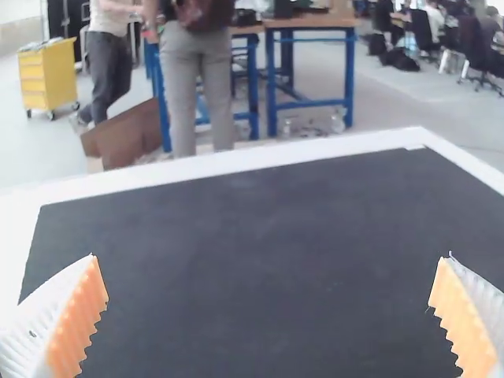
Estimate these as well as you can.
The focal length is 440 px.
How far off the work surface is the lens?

396 millimeters.

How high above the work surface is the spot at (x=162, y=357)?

0 millimeters.

